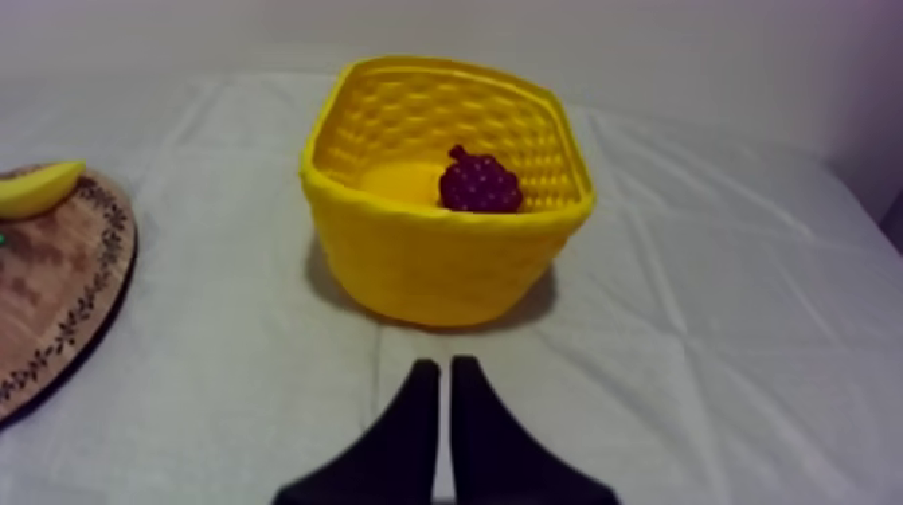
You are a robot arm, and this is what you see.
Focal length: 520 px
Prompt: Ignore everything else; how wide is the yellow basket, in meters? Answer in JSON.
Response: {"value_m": 0.166}

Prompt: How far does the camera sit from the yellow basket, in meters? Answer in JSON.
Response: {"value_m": 0.298}

